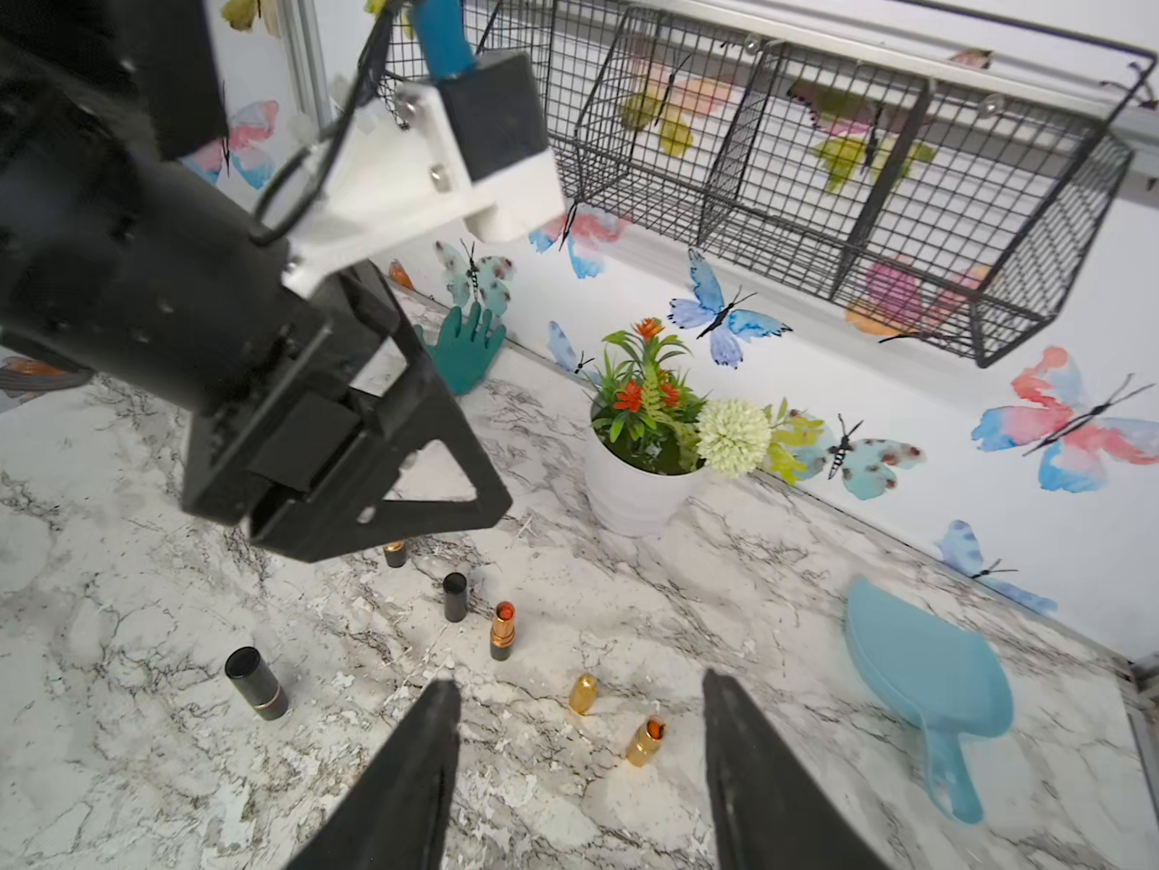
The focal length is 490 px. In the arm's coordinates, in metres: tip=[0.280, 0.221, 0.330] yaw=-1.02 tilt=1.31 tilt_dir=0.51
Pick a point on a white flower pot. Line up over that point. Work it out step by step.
White flower pot: at (634, 499)
Spot straight below the gripper: below the image
Gap right in the image ≈ 0.094 m
Gap up in the image ≈ 0.264 m
Image right, in the arm's axes = (cos(yaw), sin(yaw)) = (cos(-1.02), sin(-1.02)) = (0.523, -0.852)
Image up, in the arm's axes = (-sin(yaw), cos(yaw)) = (0.852, 0.523)
Move = gap right × image right + gap up × image up = 0.094 × (0.523, -0.852) + 0.264 × (0.852, 0.523) = (0.274, 0.058) m
New position = tip + move = (0.280, 0.221) + (0.274, 0.058) = (0.554, 0.279) m
Length of the move = √(0.274² + 0.058²) = 0.280 m
Lined up to begin with (within 0.02 m)? 0.280 ≥ 0.02, so no
